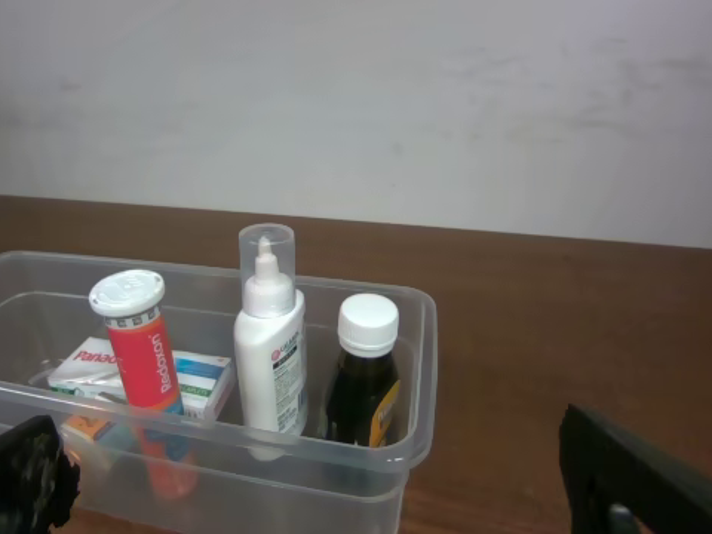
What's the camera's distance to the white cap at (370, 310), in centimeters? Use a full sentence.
From the lens, the white cap at (370, 310) is about 24.5 centimeters away.

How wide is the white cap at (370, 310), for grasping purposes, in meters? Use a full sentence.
The white cap at (370, 310) has a width of 0.030 meters.

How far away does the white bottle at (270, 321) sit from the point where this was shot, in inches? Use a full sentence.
The distance between the lens and the white bottle at (270, 321) is 10.4 inches.

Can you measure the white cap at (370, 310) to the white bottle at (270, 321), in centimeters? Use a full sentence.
The white bottle at (270, 321) lies at a distance from the white cap at (370, 310) of about 5.5 centimeters.

